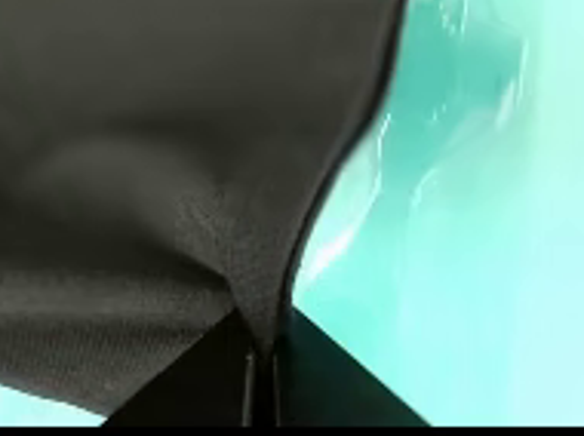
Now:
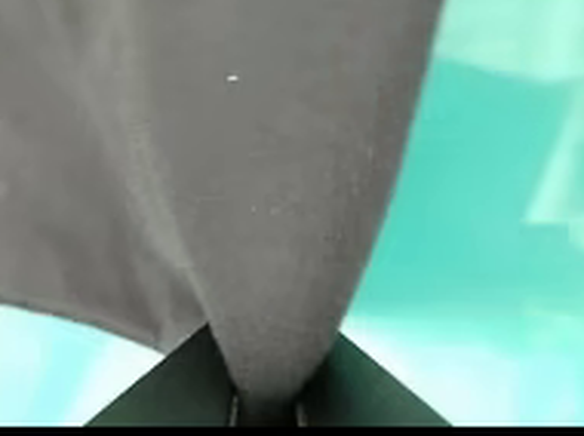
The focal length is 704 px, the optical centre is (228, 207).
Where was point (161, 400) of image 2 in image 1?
on the gripper
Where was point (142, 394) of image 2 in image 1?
on the gripper
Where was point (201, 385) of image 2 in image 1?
on the gripper
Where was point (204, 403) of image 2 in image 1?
on the gripper
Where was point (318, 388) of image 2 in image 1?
on the gripper
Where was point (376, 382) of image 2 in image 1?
on the gripper
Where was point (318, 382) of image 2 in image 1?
on the gripper
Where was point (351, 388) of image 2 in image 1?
on the gripper
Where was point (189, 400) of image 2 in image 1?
on the gripper
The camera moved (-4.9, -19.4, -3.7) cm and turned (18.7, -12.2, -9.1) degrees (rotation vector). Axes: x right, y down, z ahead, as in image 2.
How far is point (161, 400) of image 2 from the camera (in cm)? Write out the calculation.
Same point in image 1: it moves with the camera, so can't triangulate
Estimated depth: about 11.3 cm
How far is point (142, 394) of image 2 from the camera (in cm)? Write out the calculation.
Same point in image 1: it moves with the camera, so can't triangulate
Estimated depth: about 11.5 cm
